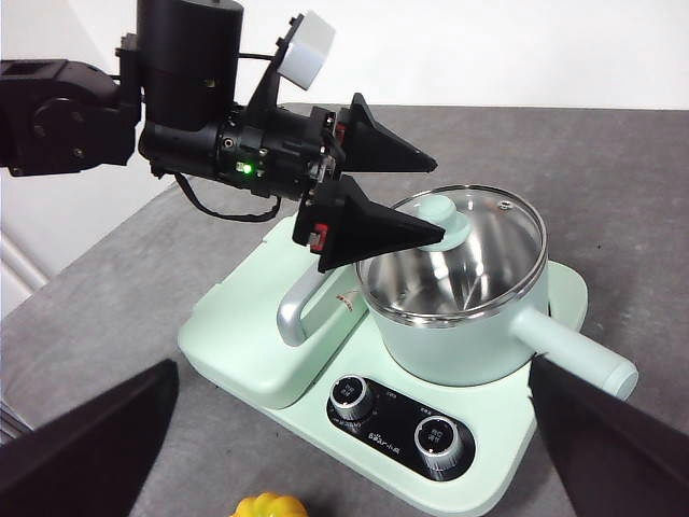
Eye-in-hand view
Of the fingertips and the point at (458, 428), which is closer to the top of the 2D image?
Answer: the fingertips
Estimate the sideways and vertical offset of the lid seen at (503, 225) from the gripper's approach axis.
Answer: right: 121 mm, then down: 47 mm
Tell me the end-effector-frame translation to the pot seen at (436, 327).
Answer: right: 61 mm, then down: 105 mm, then forward: 208 mm
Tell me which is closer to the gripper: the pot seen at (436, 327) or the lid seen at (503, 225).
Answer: pot
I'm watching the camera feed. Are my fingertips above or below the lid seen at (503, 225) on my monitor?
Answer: below
